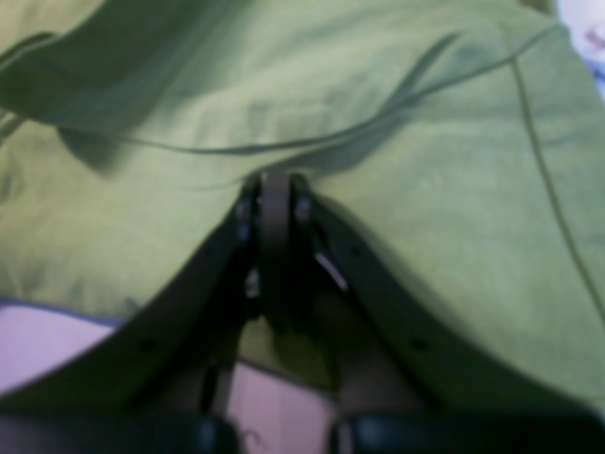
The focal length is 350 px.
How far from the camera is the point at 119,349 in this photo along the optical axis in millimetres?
55

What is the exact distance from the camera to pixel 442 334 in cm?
6.2

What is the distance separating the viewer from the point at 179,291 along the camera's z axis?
70mm

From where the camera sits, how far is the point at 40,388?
1.85 inches

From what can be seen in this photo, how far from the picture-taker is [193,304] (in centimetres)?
6.6

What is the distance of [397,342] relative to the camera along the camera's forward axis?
5.9 centimetres

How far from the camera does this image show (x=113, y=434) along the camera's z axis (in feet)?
0.117

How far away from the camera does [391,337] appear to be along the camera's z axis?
60mm

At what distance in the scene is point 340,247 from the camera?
84 millimetres
